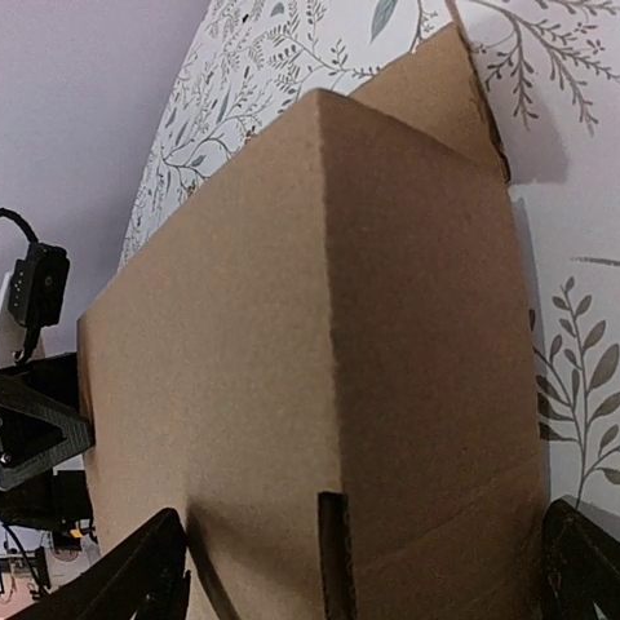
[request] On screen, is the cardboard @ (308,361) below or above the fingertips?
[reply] above
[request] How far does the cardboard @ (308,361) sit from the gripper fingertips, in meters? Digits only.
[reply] 0.053
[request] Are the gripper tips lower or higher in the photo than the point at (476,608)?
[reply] higher
